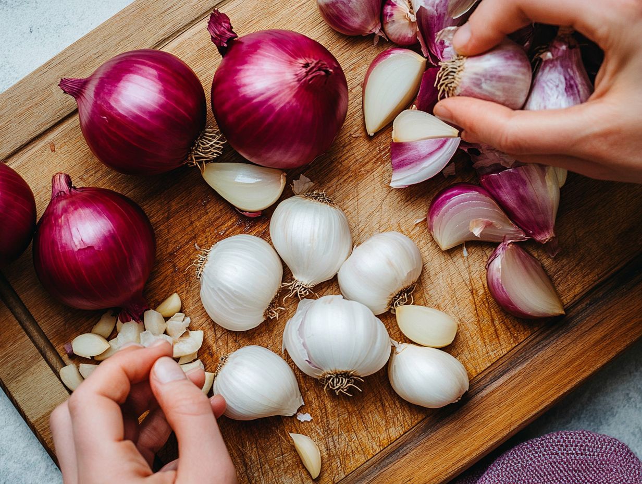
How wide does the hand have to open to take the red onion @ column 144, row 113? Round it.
7cm.
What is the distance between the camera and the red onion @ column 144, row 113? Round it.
38cm.
